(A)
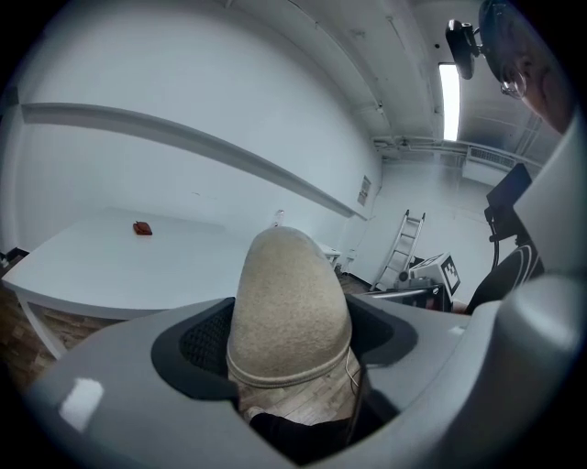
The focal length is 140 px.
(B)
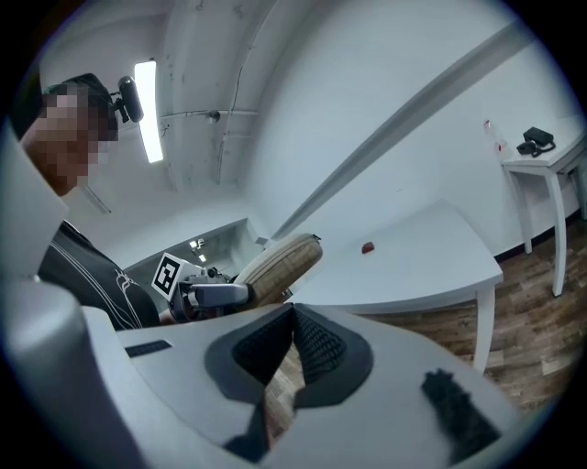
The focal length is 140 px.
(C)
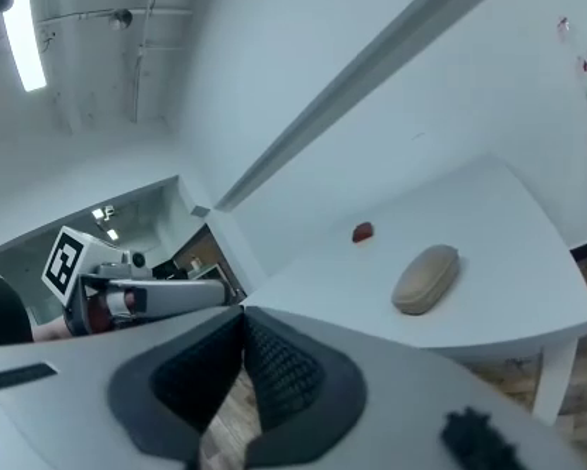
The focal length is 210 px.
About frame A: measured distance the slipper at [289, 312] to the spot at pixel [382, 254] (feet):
10.4
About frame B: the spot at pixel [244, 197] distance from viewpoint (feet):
8.4
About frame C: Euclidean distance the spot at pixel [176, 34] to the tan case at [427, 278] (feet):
7.5
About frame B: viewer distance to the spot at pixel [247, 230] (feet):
10.6
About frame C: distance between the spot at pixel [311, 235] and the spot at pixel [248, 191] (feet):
2.4
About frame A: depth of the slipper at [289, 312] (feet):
0.2
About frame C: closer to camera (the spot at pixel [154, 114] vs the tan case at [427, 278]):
tan case at [427, 278]
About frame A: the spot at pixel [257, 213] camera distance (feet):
4.3
